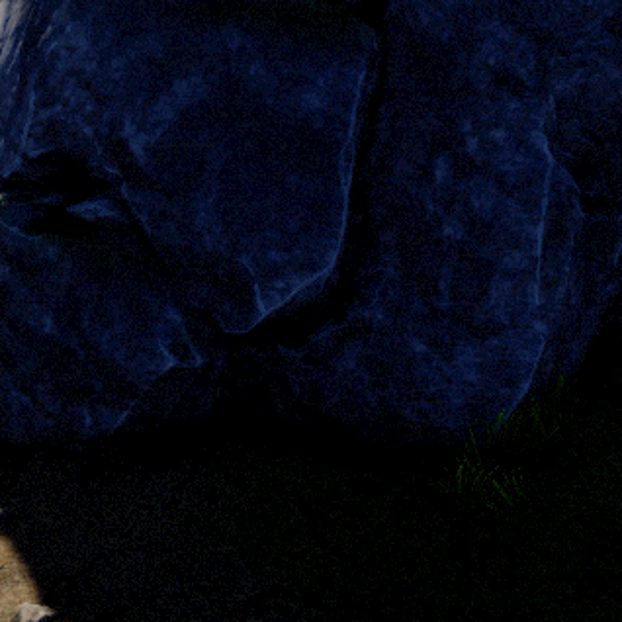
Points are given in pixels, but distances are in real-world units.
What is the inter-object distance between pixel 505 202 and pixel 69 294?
3.94 meters

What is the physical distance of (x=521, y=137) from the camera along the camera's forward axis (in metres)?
5.26

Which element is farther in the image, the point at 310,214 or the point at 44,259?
the point at 44,259

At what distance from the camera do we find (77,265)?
5.62 m

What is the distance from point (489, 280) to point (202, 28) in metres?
3.38

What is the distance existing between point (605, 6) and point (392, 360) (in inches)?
145

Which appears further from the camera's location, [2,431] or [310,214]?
[2,431]

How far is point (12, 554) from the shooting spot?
540cm

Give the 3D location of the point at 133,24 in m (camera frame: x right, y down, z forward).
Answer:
(-1.51, -2.44, 5.10)

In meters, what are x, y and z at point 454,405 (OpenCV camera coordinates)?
(1.34, 0.84, 5.95)

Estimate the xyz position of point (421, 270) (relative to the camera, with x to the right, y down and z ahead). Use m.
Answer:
(1.01, -0.38, 5.65)

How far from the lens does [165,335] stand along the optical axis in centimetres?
561

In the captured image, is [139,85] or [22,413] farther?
[22,413]

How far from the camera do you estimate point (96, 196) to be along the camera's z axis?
17.9 ft

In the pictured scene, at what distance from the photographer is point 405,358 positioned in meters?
5.87

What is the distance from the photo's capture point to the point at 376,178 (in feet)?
18.4

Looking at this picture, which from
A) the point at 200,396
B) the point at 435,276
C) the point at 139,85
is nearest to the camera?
the point at 139,85

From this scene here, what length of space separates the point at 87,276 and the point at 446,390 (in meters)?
3.37

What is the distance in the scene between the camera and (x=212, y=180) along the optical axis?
17.3 ft

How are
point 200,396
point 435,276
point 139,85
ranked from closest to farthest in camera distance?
point 139,85, point 435,276, point 200,396

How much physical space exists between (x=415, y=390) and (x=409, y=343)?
1.46 feet

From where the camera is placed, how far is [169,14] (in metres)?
5.10

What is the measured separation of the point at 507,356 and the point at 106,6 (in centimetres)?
469
